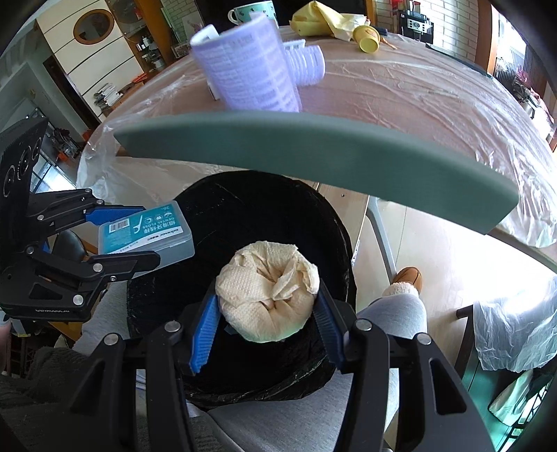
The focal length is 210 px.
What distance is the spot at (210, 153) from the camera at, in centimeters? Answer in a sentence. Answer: In this image, the depth of the spot at (210, 153) is roughly 12.8 cm.
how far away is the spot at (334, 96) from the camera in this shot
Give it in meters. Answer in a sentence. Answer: The z-distance from the camera to the spot at (334, 96) is 0.124 m.
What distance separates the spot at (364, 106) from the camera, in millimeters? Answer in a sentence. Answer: From the lens, the spot at (364, 106) is about 113 mm away.
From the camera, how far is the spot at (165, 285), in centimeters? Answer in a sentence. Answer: Measured from the camera, the spot at (165, 285) is 25.4 cm away.
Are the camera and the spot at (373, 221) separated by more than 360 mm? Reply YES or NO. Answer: YES
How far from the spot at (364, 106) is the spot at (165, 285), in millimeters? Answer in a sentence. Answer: From the spot at (165, 285) to the spot at (364, 106) it is 287 mm.
